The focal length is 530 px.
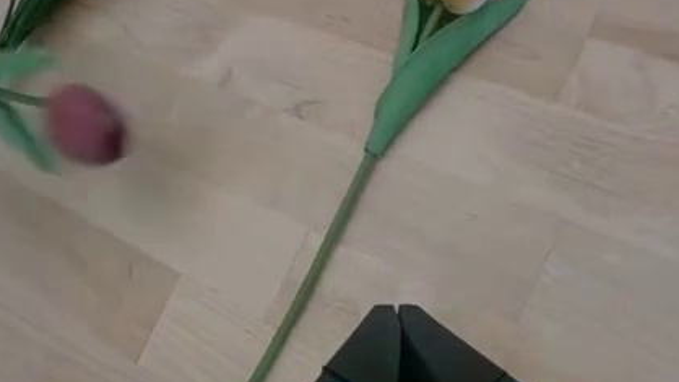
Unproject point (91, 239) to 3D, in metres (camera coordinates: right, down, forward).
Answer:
(-0.132, 0.026, 0.279)

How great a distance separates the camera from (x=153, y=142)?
28.6cm

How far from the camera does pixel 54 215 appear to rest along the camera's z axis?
0.292 metres

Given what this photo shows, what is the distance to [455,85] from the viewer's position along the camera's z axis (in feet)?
0.799

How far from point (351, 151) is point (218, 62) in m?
0.096

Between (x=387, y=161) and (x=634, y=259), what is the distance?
11.0 cm

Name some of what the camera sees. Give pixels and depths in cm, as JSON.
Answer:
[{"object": "dark maroon tulip", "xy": [85, 122], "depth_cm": 24.3}]

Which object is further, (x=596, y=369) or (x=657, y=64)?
(x=657, y=64)

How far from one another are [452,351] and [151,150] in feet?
0.792

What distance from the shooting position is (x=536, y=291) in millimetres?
206

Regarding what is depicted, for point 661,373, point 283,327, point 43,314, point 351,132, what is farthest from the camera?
point 43,314

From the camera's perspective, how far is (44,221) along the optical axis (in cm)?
29.2

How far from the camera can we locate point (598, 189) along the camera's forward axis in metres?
0.211

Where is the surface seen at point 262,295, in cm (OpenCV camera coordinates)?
(-3.6, 4.8, 24.0)

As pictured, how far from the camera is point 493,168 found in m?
0.227

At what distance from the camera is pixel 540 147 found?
224 millimetres

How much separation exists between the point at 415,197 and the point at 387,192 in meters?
0.013

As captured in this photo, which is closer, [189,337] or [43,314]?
[189,337]
